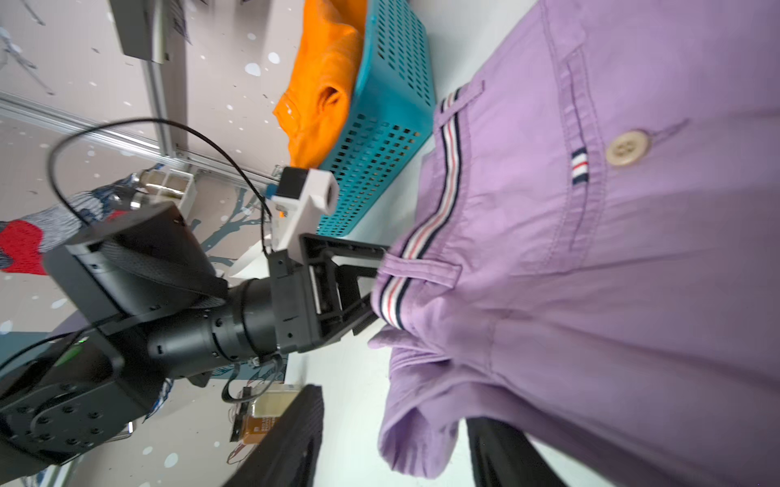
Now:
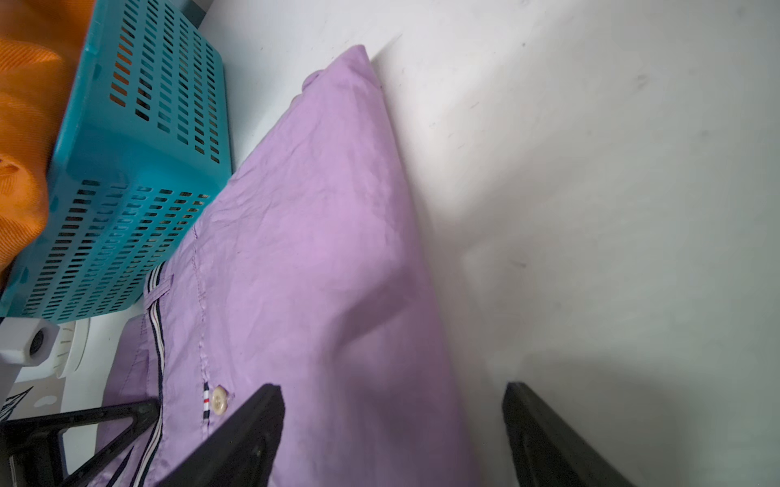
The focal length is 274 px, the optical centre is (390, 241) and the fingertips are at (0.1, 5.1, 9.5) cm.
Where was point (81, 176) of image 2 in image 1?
[359, 109]
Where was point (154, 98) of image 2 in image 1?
[396, 55]
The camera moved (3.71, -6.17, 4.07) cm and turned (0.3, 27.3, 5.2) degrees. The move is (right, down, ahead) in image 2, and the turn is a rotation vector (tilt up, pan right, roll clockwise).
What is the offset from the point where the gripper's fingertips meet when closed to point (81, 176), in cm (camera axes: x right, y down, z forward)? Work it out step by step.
Match in image 1: (359, 109)
Lens distortion: small
With the camera's turn undone = (359, 109) rotated by (-0.3, -27.3, -5.2) degrees = (192, 94)
Parallax in x = 192 - 81 = 111 px
Pixels from centre = 192 - 390 = -198 px
Depth = (focal length * move right - pixels from centre * move ahead) / parallax = (274 * 3.71 - (-198) * 4.07) / 111 = (1016.54 - (-805.86)) / 111 = 1822.4 / 111 = 16.4 cm
Right of the camera ~ -18.6 cm
Down from the camera ~ -3.7 cm
From the fingertips = (right, down, depth) - fingertips = (-18.6, -3.7, 16.4) - (0.1, 5.1, 9.5) = (-18.7, -8.8, 6.9) cm
Between the fingers? no
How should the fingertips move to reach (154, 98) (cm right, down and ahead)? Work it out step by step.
Match in image 1: (396, 55)
Lens distortion: small
With the camera's turn undone = (396, 55) rotated by (-0.3, -27.3, -5.2) degrees = (236, 40)
Parallax in x = 236 - 154 = 82 px
Pixels from centre = 236 - 390 = -154 px
Depth = (focal length * move right - pixels from centre * move ahead) / parallax = (274 * 3.71 - (-154) * 4.07) / 82 = (1016.54 - (-626.78)) / 82 = 1643.32 / 82 = 20.0 cm
Right of the camera ~ -17.3 cm
Down from the camera ~ -9.8 cm
From the fingertips = (right, down, depth) - fingertips = (-17.3, -9.8, 20.0) - (0.1, 5.1, 9.5) = (-17.4, -14.9, 10.5) cm
Between the fingers? no
